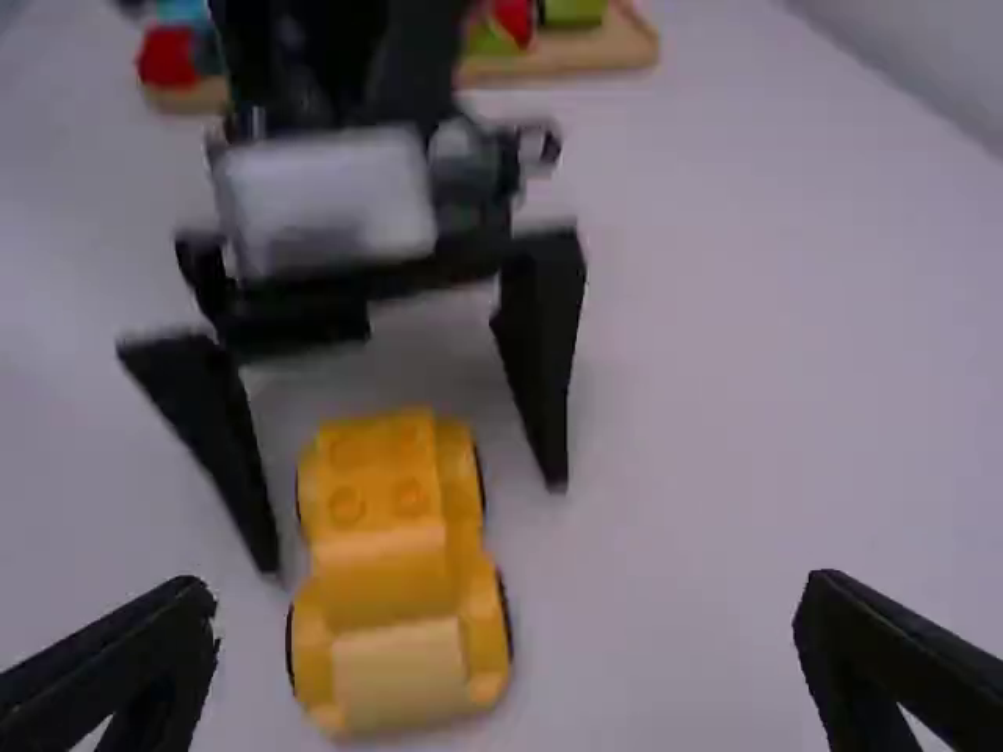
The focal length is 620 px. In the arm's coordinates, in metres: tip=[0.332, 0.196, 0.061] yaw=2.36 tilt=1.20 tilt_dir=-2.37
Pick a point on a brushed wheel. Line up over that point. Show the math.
Brushed wheel: pixel (506, 610)
Going straight down, the gripper lands: below the picture
Gap right in the picture: about 0.001 m
Gap up in the picture: about 0.036 m
Picture right, in the arm's axes = (cos(yaw), sin(yaw)) = (cos(2.36), sin(2.36)) = (-0.710, 0.704)
Picture up, in the arm's axes = (-sin(yaw), cos(yaw)) = (-0.704, -0.710)
Move = gap right * picture right + gap up * picture up = 0.001 * (-0.710, 0.704) + 0.036 * (-0.704, -0.710) = (-0.026, -0.025) m
New position = tip + move = (0.332, 0.196) + (-0.026, -0.025) = (0.306, 0.171) m
Distance to move = sqrt((-0.026)^2 + (-0.025)^2) = 0.036 m
Lined up to begin with (within 0.02 m)? 0.036 >= 0.02, so no
